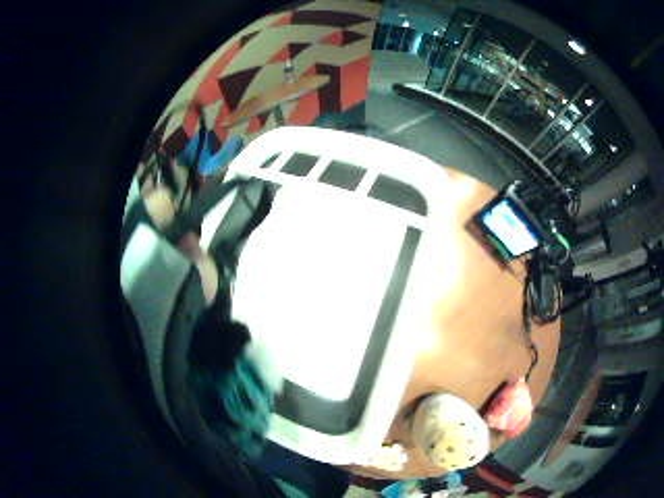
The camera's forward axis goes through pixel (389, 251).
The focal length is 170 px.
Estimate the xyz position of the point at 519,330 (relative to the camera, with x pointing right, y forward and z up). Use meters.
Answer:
(0.270, 0.256, -0.165)

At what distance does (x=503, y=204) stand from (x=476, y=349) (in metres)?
0.248

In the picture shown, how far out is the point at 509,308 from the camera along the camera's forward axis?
266 millimetres

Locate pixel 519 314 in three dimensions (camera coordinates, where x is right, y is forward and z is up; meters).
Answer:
(0.267, 0.264, -0.130)

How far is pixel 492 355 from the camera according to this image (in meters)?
0.235

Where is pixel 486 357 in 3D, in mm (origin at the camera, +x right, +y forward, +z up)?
(175, 232, -192)

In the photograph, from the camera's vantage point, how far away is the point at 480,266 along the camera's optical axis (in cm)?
28.2

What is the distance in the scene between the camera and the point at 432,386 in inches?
8.05

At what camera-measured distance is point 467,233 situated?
298 millimetres

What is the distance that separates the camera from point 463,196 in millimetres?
322

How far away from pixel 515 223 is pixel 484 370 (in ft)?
0.879

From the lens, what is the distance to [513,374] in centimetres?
22.8

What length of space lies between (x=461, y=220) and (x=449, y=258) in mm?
84

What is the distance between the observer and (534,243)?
22.4 cm

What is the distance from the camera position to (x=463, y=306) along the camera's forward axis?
0.255 metres

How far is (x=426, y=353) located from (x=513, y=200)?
0.274 m

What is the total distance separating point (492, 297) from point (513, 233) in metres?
0.122

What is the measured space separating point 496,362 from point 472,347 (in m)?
0.082
